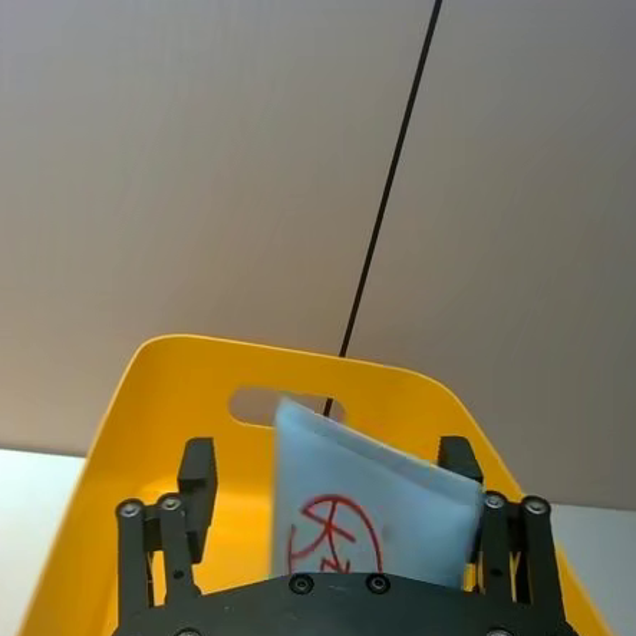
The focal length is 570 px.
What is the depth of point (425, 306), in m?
0.391
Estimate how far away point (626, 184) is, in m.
0.365
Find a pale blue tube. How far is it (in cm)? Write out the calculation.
Location: (372, 504)
Endpoints: (273, 486), (478, 500)
Apparent size = sqrt((478 - 273)^2 + (500 - 486)^2) = 205 px
True size ≈ 5.6 cm
Depth = focal length * true size / apparent size = 570 * 5.6 / 205 = 15.6 cm
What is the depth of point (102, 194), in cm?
33.2
